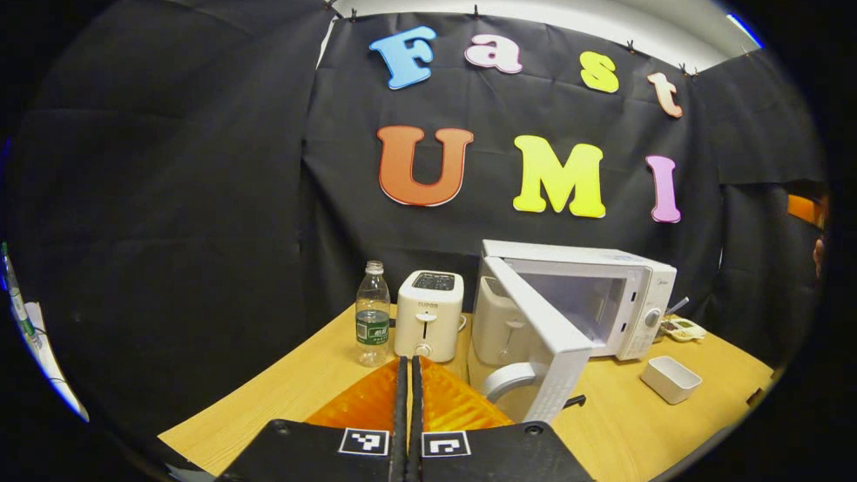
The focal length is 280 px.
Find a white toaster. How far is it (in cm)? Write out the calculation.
Location: (430, 293)
Endpoints: (398, 312), (460, 319)
Size in pixels = sqrt((460 - 398)^2 + (319 - 312)^2) = 62 px
Physical size: about 10.8 cm
Distance from the camera = focal length * physical size / size in pixels = 280 * 10.8 / 62 = 48.8 cm
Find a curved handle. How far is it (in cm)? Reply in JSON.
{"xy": [516, 376], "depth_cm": 15.7}
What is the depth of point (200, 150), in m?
0.478
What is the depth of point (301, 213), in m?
0.816
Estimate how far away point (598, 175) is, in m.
0.796
